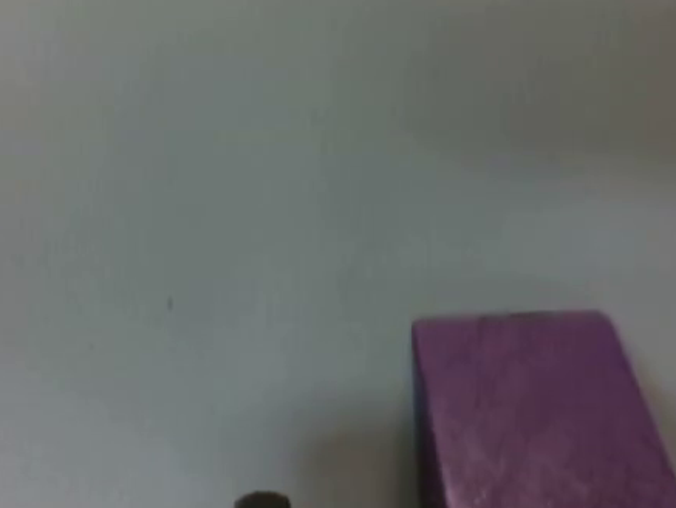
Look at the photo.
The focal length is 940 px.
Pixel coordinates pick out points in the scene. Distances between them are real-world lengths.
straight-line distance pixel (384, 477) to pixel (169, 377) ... 3.5 centimetres.
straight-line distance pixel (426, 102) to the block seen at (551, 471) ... 5.8 centimetres.
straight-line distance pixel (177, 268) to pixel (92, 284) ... 1.2 centimetres.
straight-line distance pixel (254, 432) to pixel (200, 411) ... 0.8 centimetres.
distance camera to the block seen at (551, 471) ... 10.9 centimetres.
